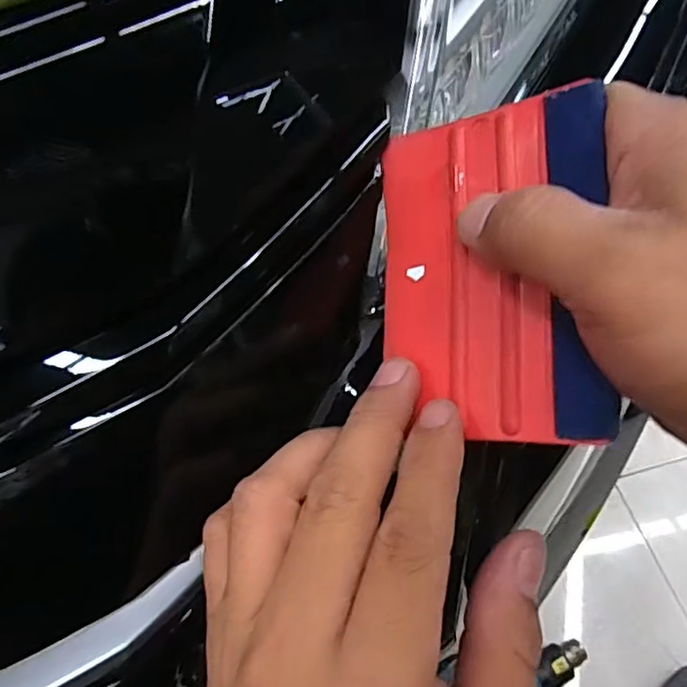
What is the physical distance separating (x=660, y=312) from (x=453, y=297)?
6.8 centimetres

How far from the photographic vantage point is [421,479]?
0.158 m

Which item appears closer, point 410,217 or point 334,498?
point 334,498

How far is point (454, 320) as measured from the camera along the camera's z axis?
0.610 ft

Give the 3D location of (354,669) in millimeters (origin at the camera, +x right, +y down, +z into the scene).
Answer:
(2, 74, 136)

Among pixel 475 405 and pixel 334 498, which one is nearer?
pixel 334 498

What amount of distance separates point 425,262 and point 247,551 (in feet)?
0.340

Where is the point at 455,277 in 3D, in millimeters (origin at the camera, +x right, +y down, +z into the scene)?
(35, -21, 187)

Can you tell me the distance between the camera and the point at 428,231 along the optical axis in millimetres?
195

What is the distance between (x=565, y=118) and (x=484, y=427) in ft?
0.298

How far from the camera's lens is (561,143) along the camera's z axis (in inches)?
6.64

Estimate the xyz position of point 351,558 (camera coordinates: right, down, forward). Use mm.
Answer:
(2, 55, 152)

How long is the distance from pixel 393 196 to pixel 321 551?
117 millimetres

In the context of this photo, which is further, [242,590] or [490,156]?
[490,156]

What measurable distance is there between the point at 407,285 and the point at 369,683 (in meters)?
0.116

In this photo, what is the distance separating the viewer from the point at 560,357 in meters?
0.165

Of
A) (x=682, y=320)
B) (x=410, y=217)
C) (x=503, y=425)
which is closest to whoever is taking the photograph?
(x=682, y=320)

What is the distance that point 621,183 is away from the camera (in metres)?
0.151

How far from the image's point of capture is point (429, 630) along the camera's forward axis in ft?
0.466

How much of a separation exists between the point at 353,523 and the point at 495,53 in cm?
19.1

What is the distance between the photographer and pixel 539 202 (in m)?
0.149

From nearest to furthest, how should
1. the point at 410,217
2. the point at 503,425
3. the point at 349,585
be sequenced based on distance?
the point at 349,585
the point at 503,425
the point at 410,217

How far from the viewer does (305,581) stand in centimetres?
15.0
